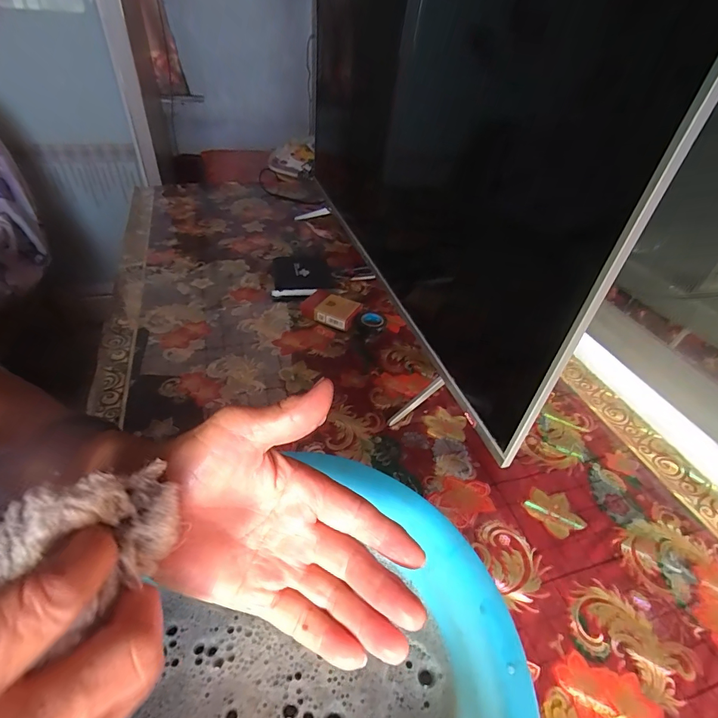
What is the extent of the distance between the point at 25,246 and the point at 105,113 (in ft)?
1.751

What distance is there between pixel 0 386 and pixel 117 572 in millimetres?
195

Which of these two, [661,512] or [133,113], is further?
[133,113]

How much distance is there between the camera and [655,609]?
1.201 ft

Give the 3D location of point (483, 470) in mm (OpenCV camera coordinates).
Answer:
(144, 129, 464)

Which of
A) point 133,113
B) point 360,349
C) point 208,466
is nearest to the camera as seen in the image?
point 208,466

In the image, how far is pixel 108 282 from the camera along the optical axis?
1.621 m

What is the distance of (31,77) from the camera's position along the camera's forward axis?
51.42 inches

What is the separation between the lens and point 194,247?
0.831 metres

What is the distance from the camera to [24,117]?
4.444 feet

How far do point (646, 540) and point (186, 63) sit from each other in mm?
2360

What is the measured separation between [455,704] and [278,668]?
0.126 m

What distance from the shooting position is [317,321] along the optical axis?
66.1 cm

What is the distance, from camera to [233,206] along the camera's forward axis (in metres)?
0.991

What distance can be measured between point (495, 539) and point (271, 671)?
0.779ft

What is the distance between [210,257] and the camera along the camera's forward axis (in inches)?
31.82

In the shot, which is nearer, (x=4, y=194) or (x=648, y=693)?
(x=648, y=693)

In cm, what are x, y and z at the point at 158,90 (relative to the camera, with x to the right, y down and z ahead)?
(-89.8, -120.3, 179.4)

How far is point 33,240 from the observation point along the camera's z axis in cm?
129.1

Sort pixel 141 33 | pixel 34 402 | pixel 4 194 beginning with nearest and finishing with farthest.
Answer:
pixel 34 402
pixel 4 194
pixel 141 33

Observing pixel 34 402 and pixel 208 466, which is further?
pixel 34 402

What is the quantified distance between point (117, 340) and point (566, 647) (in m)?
0.646

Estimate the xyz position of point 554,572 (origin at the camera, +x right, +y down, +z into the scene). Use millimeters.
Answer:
(187, 204, 381)
